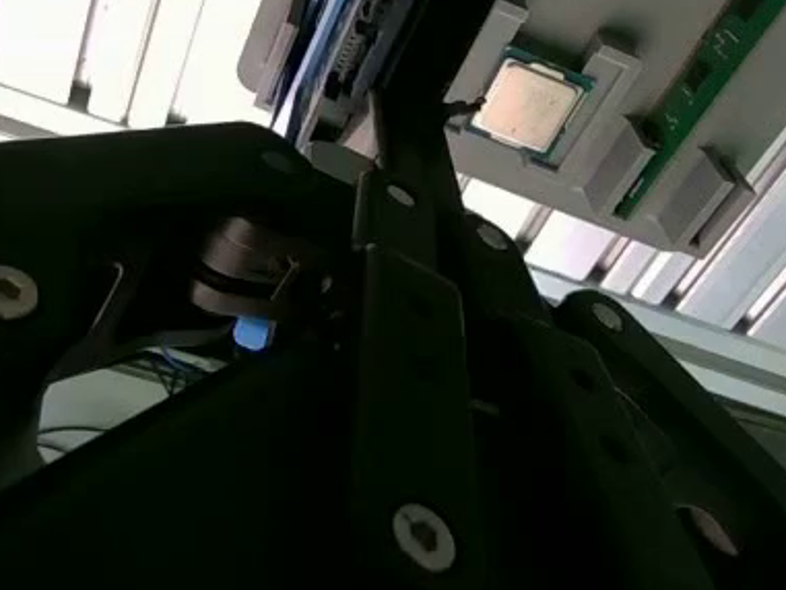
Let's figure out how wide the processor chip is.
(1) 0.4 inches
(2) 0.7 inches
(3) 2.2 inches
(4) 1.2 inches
(4) 1.2 inches
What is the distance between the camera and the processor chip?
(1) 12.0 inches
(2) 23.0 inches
(1) 12.0 inches
